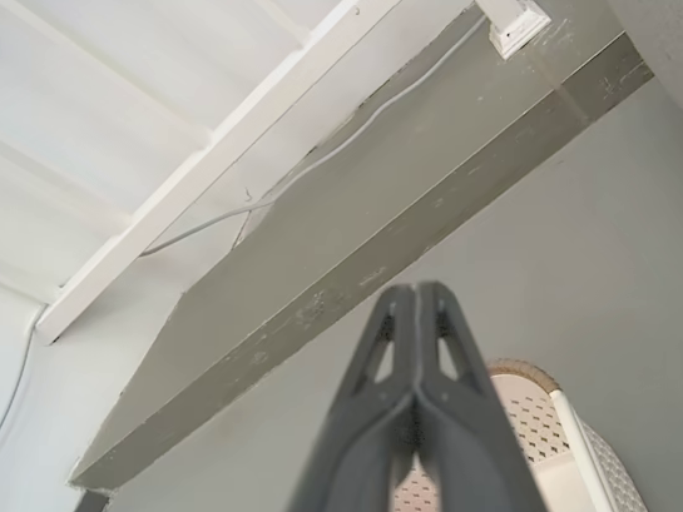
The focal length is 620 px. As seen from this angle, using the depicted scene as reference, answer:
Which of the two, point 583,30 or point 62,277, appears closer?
point 583,30

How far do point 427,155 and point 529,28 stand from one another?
8.07 inches

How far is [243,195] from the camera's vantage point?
3.857 feet

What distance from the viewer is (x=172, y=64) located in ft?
3.397

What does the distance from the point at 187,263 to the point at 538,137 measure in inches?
27.57

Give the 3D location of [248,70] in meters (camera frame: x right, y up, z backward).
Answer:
(-0.154, 0.312, -1.053)

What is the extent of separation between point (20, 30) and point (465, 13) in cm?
68.5

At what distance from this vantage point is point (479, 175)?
2.449 feet

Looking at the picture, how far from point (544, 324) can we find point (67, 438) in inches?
34.03

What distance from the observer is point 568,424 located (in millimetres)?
359

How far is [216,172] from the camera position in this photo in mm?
875

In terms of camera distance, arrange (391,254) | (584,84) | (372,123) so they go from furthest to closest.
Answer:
(372,123)
(391,254)
(584,84)

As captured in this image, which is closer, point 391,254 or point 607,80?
point 607,80

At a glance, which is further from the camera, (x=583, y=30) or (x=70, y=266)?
(x=70, y=266)

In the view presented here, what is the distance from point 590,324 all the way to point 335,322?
404mm

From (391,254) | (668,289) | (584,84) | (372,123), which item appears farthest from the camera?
(372,123)

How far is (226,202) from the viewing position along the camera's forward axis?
114.9 centimetres

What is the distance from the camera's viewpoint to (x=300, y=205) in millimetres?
1013

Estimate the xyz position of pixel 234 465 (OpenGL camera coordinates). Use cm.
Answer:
(-15.0, -30.0, -89.8)

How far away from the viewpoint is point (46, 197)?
1026 mm

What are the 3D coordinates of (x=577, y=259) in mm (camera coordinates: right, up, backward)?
(245, -4, -623)

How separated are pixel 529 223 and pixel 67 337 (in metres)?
0.793

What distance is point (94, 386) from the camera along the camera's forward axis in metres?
1.110
